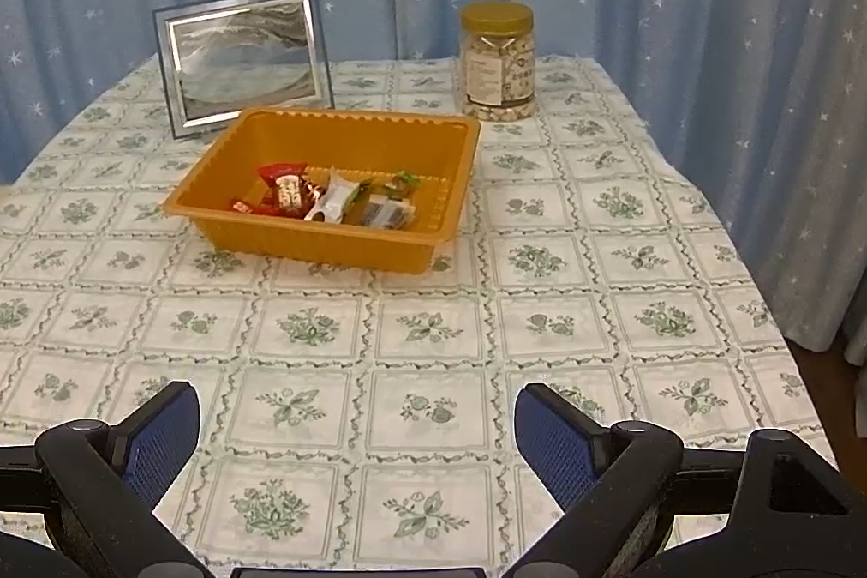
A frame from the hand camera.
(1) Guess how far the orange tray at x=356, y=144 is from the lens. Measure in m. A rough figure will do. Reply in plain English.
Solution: In this image, the depth of the orange tray at x=356, y=144 is roughly 0.70 m.
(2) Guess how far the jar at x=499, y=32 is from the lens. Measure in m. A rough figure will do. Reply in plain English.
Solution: In this image, the depth of the jar at x=499, y=32 is roughly 0.75 m.
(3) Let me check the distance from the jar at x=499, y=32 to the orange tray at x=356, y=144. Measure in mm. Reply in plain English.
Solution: The Euclidean distance from the jar at x=499, y=32 to the orange tray at x=356, y=144 measures 233 mm.
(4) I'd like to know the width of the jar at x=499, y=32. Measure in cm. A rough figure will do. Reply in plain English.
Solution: The jar at x=499, y=32 is roughly 9 cm across.
